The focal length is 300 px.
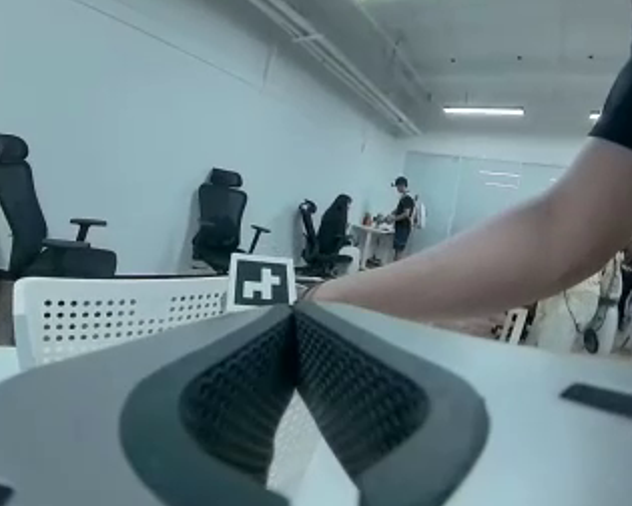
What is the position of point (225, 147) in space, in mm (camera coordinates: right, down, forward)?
(-900, -1013, 2797)

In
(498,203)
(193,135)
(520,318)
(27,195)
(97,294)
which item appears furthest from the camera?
(498,203)

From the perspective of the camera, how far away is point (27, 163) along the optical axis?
1385 mm

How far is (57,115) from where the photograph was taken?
5.146 ft

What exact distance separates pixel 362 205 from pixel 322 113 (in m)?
1.992

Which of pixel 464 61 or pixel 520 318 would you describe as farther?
pixel 464 61

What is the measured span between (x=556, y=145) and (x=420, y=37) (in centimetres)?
296.5

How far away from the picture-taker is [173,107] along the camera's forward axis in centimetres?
223.8

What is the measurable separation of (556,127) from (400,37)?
3144 millimetres

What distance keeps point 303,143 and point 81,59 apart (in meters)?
2.668

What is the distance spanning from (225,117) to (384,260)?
13.188 ft

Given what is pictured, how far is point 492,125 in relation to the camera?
15.978ft

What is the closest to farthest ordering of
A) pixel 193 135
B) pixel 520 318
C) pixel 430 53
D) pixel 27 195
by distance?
pixel 27 195 < pixel 520 318 < pixel 193 135 < pixel 430 53

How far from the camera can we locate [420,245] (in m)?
5.709

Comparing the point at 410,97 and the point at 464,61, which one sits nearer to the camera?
the point at 464,61

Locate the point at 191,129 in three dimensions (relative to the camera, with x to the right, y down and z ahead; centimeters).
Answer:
(-113.4, -107.0, 244.4)

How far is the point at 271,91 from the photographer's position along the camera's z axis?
3002 millimetres

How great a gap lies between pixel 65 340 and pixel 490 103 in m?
6.408

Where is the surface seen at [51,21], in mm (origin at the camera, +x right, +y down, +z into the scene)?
(-1861, -1453, 1230)

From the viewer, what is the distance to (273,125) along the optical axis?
10.467 feet

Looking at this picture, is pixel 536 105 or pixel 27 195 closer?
pixel 27 195

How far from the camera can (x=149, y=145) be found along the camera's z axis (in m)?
2.207

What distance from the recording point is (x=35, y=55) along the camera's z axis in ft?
4.163
